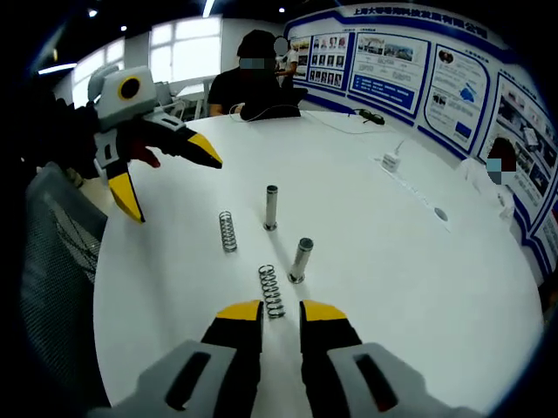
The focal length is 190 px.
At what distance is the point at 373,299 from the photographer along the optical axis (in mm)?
161

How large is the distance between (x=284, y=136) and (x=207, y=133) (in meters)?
0.22

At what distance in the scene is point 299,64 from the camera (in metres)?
2.94

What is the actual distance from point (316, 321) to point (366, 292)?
12.2 cm

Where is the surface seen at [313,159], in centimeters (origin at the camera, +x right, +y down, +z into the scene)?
(6.4, -11.4, 36.5)

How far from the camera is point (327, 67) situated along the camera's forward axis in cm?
234.7

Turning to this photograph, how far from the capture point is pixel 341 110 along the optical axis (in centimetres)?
254.2

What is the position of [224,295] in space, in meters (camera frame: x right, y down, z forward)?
(-0.054, 0.076, 0.155)

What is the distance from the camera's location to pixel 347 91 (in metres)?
2.24

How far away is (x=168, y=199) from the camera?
0.800 ft

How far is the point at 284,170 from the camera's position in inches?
12.75

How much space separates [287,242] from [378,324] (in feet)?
0.45

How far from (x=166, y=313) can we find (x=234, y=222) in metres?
0.14

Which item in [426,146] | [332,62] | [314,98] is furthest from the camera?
[314,98]

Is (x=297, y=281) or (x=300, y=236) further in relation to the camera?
(x=300, y=236)

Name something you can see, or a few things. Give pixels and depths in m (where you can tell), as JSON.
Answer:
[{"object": "person", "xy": [254, 78], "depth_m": 0.658}, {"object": "grey mesh chair", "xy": [61, 262]}]

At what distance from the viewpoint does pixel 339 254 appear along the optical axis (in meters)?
0.20

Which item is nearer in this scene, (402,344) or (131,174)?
(402,344)
